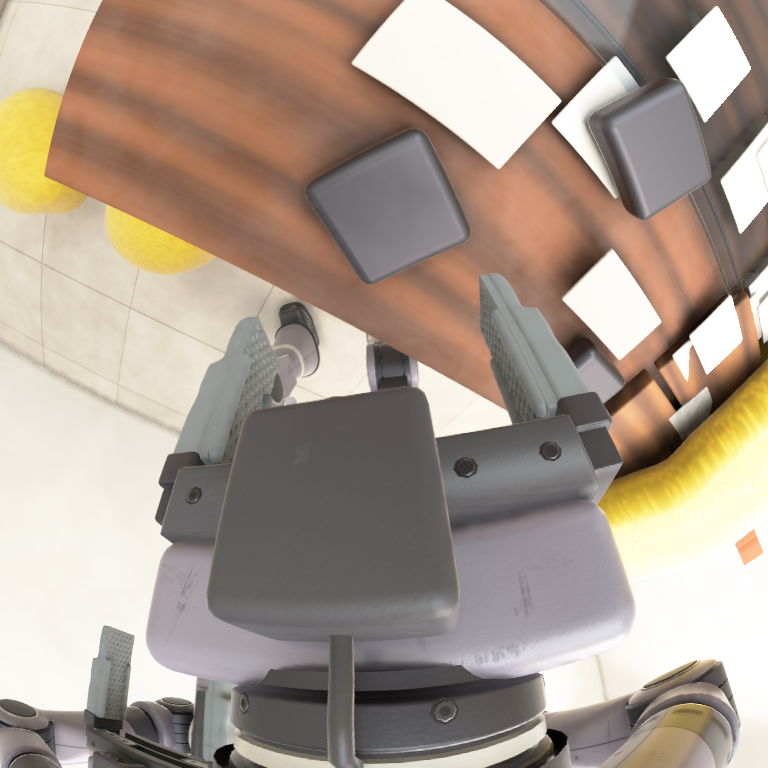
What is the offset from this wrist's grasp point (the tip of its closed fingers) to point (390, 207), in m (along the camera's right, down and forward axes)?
(0.009, -0.068, 0.025)

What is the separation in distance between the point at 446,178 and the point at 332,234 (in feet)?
0.232

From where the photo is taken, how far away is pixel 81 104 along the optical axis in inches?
4.91

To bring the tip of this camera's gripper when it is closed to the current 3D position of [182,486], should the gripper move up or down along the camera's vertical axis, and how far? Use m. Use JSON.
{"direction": "down", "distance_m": 0.052}

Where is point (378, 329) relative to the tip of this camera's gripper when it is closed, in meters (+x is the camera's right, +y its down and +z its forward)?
(0.002, -0.013, 0.112)

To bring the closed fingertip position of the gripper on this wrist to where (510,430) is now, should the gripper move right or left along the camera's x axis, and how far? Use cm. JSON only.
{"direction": "right", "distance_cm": 3.2}

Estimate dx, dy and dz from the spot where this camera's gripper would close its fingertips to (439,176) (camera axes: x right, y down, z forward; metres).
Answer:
(0.035, -0.082, 0.014)

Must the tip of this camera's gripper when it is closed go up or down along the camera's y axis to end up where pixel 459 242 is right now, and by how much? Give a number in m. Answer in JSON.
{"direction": "up", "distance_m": 0.054}

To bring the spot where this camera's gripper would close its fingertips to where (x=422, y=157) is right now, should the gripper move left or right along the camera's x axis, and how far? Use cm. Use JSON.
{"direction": "right", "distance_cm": 2.5}

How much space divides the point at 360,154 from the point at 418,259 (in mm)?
70

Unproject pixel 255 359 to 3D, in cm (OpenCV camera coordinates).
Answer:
(-5.2, -1.0, 14.2)

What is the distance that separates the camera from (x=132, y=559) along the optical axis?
104.7cm

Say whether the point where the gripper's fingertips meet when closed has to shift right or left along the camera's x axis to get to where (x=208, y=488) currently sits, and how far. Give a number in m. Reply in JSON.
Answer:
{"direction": "left", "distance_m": 0.035}

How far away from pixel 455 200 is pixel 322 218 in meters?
0.074

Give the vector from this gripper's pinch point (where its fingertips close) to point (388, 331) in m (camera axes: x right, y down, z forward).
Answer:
(0.009, -0.011, 0.114)

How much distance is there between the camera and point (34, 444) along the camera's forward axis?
100.1cm

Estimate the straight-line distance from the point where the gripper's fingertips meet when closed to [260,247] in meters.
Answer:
0.115

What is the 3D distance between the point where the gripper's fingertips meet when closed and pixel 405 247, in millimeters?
68

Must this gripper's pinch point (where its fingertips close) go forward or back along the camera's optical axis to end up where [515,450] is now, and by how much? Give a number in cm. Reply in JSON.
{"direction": "back", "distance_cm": 8.7}

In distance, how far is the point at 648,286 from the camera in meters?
0.243
